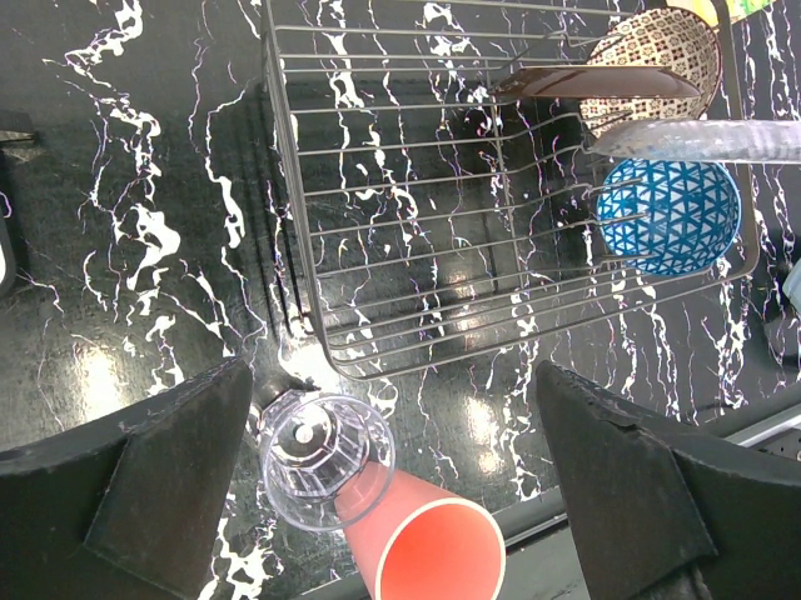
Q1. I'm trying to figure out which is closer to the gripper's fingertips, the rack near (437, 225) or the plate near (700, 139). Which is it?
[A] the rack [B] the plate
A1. B

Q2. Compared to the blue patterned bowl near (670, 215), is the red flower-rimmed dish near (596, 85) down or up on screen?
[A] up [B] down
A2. A

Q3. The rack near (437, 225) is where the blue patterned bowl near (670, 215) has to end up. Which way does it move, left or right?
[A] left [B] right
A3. A

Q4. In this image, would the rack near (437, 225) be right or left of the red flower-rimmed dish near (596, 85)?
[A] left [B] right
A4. A

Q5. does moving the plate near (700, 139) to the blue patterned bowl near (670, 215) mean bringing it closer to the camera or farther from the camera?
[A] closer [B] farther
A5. B

